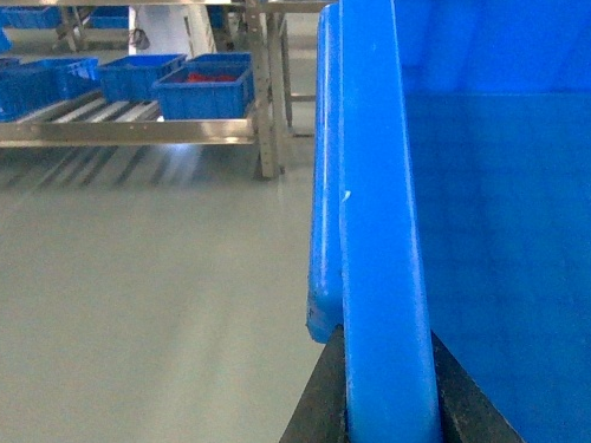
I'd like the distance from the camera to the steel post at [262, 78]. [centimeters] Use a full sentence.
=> The camera is separated from the steel post at [262, 78] by 193.8 centimeters.
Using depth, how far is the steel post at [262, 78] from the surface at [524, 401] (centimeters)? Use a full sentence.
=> Taking depth into account, the steel post at [262, 78] and the surface at [524, 401] are 185.5 centimeters apart.
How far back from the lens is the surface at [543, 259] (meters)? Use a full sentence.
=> The depth of the surface at [543, 259] is 0.259 meters.
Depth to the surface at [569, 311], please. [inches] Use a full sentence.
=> The depth of the surface at [569, 311] is 9.6 inches.
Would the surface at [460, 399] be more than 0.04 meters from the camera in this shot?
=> Yes
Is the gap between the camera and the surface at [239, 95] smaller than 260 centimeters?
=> Yes
